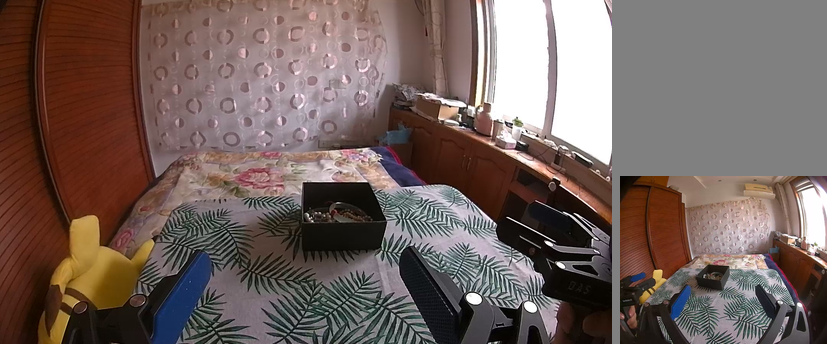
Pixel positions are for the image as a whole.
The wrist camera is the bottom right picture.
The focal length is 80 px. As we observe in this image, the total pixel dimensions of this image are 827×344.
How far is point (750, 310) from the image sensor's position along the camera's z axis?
21.8 centimetres

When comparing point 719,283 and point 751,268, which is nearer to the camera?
point 719,283

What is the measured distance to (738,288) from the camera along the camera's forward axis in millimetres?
325

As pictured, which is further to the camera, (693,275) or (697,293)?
(693,275)

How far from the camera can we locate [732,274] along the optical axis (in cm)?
43.6

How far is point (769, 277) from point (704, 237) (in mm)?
2131

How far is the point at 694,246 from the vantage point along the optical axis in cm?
231.3

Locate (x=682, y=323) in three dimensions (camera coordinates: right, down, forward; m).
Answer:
(-0.135, 0.202, 0.181)

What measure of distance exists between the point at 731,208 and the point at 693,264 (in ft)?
5.61

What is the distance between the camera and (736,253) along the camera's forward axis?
2.22m

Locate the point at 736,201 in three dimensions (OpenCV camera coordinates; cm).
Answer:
(36.1, -164.4, 161.9)

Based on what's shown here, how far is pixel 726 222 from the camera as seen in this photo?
6.288 ft

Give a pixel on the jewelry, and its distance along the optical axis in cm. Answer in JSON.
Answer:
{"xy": [713, 276], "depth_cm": 38.8}

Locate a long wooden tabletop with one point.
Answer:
[807,255]

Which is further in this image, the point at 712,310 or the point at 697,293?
the point at 697,293

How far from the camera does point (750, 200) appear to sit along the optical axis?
5.071ft

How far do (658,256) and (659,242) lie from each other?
0.19 meters

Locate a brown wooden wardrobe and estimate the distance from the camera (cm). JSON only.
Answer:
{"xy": [662, 230], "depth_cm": 79.1}

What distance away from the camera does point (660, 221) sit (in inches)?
27.85

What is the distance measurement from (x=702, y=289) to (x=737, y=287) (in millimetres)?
158
